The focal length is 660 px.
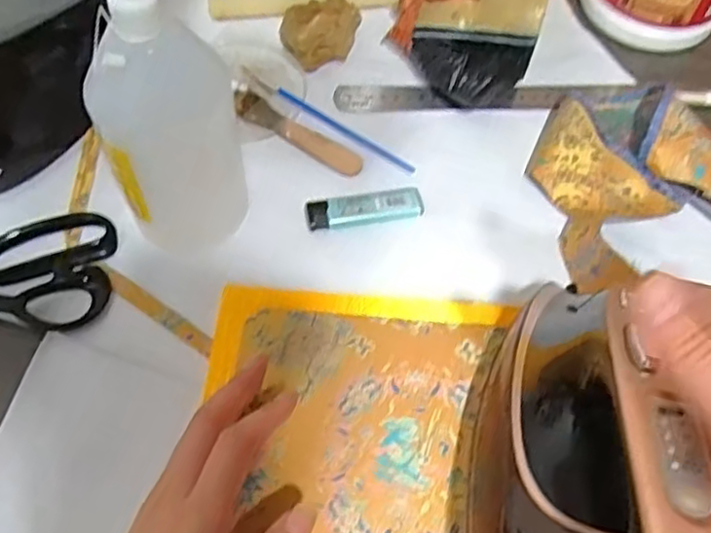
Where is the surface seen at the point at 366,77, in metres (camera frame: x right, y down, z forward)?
(0.009, -0.156, 0.543)

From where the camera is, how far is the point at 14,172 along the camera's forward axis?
459 mm

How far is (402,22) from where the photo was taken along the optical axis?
0.52 meters

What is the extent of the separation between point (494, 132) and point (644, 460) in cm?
31.4

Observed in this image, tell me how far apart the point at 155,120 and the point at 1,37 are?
5.73 inches

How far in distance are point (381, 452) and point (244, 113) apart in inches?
10.47

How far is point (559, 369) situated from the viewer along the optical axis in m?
0.31

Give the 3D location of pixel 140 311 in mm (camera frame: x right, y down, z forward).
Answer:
(-135, 28, 415)

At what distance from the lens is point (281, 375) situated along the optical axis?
0.39 m

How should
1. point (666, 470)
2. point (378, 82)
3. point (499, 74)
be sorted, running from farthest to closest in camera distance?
point (378, 82) > point (499, 74) > point (666, 470)

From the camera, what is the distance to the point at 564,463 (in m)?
0.33

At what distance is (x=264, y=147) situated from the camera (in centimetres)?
47.8

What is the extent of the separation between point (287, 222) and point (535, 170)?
181 mm

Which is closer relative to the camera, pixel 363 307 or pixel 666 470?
pixel 666 470

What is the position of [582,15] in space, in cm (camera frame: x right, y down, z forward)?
(20.2, -22.3, 58.6)

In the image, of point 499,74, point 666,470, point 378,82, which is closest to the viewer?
point 666,470

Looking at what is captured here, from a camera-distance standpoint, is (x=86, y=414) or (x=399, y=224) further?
(x=399, y=224)

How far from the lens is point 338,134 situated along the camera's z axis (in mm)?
492

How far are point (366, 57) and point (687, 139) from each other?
255mm

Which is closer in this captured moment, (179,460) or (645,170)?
(179,460)

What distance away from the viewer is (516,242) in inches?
17.70

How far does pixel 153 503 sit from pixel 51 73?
11.64 inches

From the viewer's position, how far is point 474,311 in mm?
424
